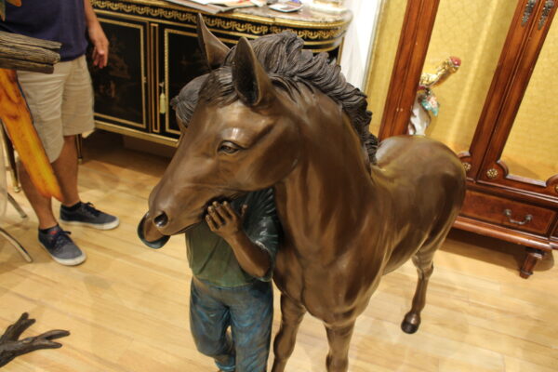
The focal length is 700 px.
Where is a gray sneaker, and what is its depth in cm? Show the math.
Location: (87, 217)
Edges: (60, 211), (119, 223)
Size in pixels = √((119 − 60)² + (223 − 211)²) = 60 px
Real size ≈ 25.0 cm
Distance from the camera = focal length × real size / size in pixels = 700 × 25.0 / 60 = 291.7 cm
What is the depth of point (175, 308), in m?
2.476
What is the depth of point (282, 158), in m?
1.330
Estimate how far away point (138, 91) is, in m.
3.126
